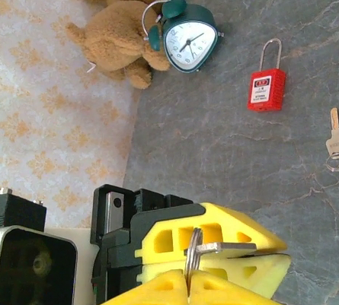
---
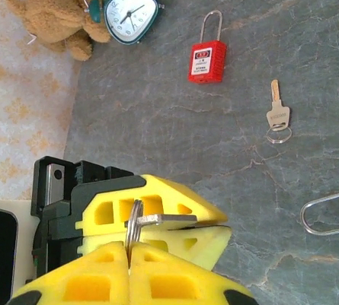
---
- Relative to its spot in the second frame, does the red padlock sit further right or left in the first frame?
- right
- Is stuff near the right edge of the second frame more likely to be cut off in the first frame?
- yes
